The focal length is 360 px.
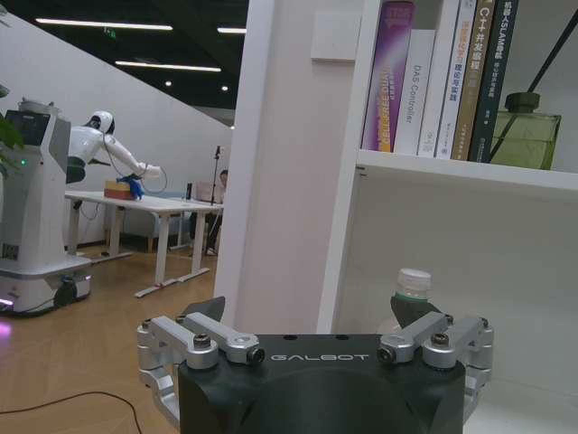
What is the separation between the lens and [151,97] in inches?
187.76

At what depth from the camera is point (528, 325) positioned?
0.613 meters

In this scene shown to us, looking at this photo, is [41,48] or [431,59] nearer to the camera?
[431,59]

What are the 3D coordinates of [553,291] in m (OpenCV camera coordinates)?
(0.452, 0.121, 0.602)

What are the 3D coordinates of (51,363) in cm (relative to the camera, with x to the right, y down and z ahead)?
(-120.0, 71.6, 177.4)

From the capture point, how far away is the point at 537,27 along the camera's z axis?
58.3cm

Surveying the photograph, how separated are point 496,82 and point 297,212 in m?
0.391

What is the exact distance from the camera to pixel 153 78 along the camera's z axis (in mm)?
6410

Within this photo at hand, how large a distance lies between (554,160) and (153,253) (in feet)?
13.830

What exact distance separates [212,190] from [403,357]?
4.235 meters

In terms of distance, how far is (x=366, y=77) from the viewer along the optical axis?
42.1 centimetres

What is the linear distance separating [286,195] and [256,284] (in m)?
0.193

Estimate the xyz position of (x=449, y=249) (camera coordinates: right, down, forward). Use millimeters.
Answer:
(287, 50, 634)

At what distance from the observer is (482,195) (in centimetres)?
61.6

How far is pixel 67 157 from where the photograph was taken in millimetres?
2323

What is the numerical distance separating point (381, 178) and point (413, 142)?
6.97 inches

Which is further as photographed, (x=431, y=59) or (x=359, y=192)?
(x=359, y=192)

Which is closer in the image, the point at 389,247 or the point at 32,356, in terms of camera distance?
the point at 389,247

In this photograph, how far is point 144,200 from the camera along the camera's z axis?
3323 mm

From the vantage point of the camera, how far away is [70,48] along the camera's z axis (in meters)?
3.598

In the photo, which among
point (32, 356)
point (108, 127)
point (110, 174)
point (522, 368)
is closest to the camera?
point (522, 368)

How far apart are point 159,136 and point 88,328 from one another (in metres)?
3.409

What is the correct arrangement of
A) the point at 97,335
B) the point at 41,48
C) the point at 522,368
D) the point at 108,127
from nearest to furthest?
the point at 522,368 < the point at 97,335 < the point at 108,127 < the point at 41,48
